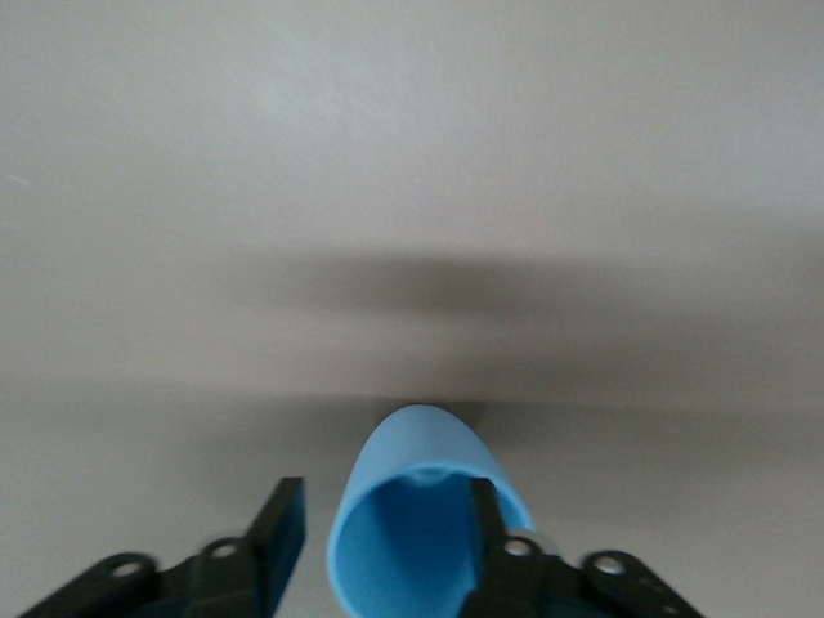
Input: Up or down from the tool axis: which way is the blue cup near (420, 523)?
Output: Down
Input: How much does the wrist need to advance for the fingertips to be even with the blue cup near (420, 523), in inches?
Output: 3.5 inches
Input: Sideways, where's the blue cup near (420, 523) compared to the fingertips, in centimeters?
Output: Right by 1.2 centimeters
